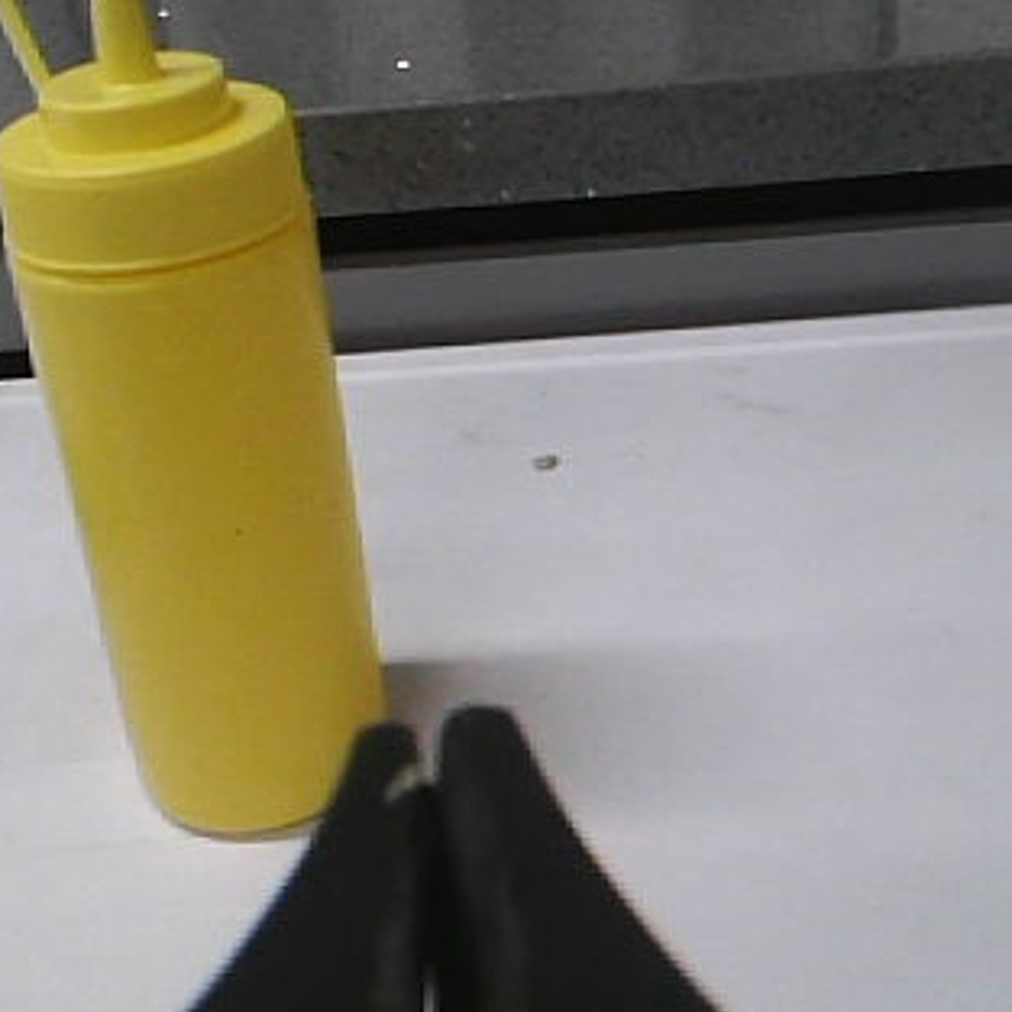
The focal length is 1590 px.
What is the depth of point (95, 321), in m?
0.307
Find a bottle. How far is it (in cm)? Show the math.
Pixel: (153, 189)
Endpoints: (33, 357), (320, 293)
Size in pixels = √((320 − 33)² + (357 − 293)²) = 294 px
Physical size ≈ 5.9 cm
Distance = focal length × physical size / size in pixels = 1590 × 5.9 / 294 = 31.9 cm
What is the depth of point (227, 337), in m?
0.313
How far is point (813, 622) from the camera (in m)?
0.425
